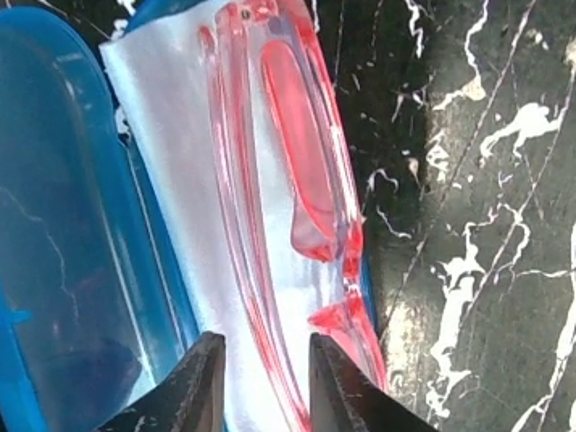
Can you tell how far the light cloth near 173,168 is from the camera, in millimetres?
168 millimetres

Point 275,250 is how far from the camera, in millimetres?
170 millimetres

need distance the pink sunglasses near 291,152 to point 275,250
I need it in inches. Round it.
1 inch

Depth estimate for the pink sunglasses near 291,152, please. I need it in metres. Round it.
0.16 metres

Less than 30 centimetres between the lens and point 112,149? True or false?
true

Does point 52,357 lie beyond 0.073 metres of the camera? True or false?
true

